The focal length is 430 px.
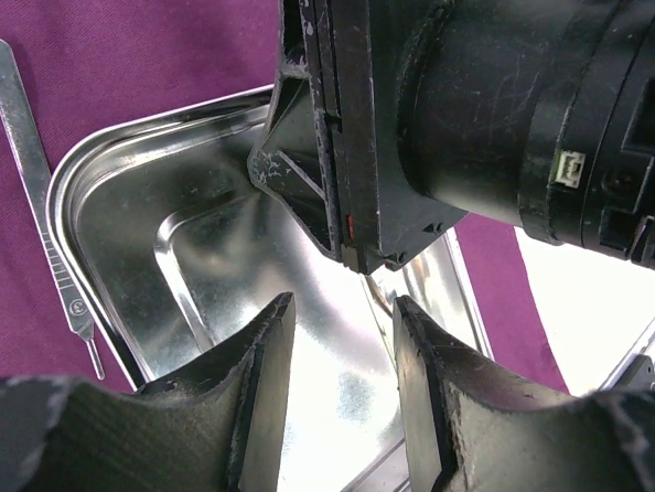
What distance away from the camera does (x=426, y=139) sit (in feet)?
0.337

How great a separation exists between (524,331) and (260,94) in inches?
10.37

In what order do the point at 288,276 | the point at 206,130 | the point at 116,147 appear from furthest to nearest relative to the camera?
the point at 288,276
the point at 206,130
the point at 116,147

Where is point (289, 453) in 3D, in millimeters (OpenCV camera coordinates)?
(-19, 106, 217)

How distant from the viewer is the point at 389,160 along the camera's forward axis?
10.9 cm

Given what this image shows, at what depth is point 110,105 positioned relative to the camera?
176 mm

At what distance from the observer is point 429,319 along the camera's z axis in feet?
0.383

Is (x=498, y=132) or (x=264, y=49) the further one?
(x=264, y=49)

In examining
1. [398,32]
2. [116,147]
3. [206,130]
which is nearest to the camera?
[398,32]

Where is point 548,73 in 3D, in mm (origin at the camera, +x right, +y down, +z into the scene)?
(43, -34, 82)

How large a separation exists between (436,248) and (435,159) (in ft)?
0.514

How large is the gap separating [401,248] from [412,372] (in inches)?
1.50

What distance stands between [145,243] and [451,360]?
14.2cm

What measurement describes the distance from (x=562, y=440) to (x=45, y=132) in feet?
0.619

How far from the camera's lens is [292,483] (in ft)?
0.715

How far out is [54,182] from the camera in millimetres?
134

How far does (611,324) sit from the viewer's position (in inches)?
15.91

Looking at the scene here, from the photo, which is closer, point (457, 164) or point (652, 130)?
point (652, 130)

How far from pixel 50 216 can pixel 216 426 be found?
0.351 ft

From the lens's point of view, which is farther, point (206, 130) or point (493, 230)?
point (493, 230)

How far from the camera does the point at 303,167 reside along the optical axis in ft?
0.520

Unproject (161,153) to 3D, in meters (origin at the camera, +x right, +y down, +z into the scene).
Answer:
(-0.071, -0.039, 0.186)

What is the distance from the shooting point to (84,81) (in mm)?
171
